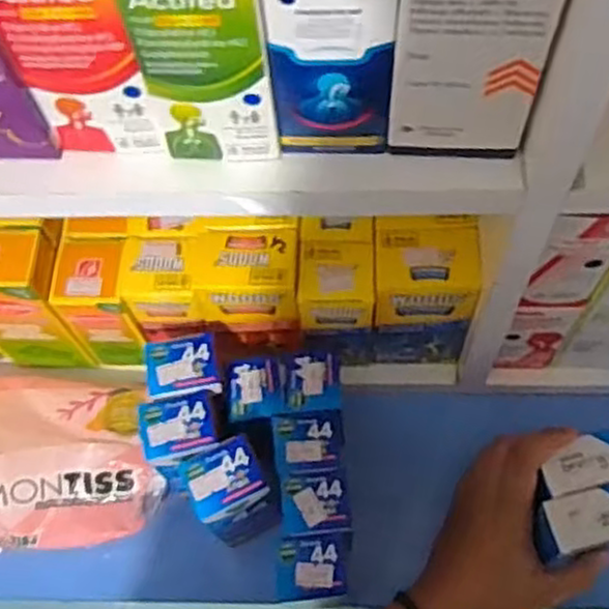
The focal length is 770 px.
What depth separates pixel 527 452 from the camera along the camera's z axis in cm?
47.5

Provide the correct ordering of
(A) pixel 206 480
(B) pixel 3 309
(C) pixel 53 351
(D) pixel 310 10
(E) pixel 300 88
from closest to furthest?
1. (D) pixel 310 10
2. (E) pixel 300 88
3. (A) pixel 206 480
4. (B) pixel 3 309
5. (C) pixel 53 351

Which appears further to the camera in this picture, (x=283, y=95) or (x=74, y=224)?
(x=74, y=224)

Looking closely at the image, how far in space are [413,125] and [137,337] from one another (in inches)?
10.53

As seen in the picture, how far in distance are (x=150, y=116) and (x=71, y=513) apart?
11.93 inches

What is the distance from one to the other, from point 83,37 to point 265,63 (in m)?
0.07

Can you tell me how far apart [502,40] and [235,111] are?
0.11 m

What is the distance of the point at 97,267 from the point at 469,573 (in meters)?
0.30

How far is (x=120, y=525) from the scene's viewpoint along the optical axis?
52.3 cm

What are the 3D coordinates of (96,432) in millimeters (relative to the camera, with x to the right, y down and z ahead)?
(-142, 88, 529)

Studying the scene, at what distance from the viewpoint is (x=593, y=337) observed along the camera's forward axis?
503 millimetres

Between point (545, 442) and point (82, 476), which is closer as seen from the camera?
point (545, 442)

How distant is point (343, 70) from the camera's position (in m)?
0.30

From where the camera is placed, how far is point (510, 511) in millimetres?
469

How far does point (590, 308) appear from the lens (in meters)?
0.46

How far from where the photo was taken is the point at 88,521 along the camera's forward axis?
0.52 m

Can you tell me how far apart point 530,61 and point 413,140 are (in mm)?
61

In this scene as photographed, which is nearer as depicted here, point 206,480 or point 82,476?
point 206,480

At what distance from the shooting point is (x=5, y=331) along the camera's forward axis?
52.4 cm

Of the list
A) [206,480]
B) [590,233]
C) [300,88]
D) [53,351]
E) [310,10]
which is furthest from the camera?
[53,351]

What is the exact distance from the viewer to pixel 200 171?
35.7cm

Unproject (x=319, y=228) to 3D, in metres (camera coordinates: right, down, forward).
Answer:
(0.010, -0.048, 0.485)

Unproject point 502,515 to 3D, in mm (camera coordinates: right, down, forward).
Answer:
(122, 130, 471)
